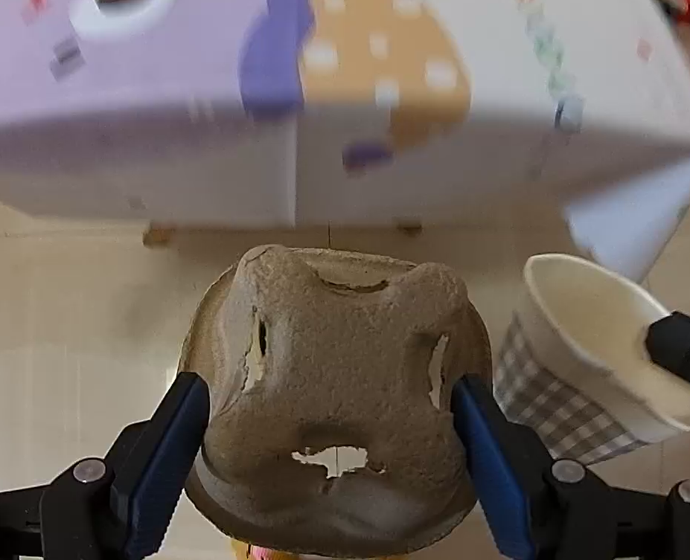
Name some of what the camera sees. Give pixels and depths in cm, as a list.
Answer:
- torn brown pulp cup carrier [337,384]: 9.9 cm

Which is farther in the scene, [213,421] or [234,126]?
[234,126]

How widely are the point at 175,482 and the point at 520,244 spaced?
932mm

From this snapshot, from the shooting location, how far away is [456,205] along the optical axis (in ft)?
1.012

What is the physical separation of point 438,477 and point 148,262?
83.5 cm

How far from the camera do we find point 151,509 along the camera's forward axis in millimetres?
76

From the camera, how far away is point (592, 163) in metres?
0.247

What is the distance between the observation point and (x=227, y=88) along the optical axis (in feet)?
0.654

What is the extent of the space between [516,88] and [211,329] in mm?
202

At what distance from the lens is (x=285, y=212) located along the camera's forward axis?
0.983 feet

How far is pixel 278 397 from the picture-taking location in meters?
0.098

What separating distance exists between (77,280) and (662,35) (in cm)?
97.2

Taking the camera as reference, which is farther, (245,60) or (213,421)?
(245,60)

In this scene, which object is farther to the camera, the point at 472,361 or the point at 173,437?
the point at 472,361

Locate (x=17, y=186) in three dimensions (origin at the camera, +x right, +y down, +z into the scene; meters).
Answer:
(-0.195, -0.054, 0.219)

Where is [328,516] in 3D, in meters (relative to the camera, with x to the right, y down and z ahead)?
(-0.004, 0.062, 0.109)

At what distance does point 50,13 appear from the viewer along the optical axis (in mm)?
201

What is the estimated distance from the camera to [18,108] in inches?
7.29
